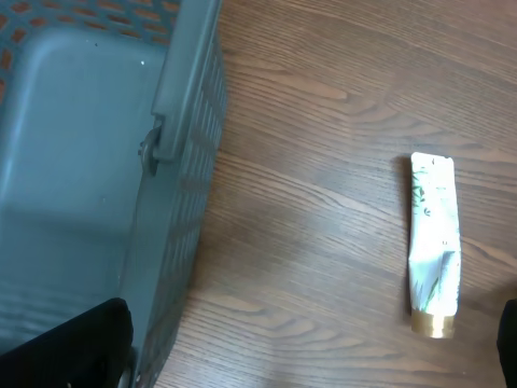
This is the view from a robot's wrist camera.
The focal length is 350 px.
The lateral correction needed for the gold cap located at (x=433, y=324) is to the right.
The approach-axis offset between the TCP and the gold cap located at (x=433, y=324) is 21.7 cm.
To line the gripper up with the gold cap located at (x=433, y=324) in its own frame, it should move 14.0 cm to the right and 23.1 cm down.
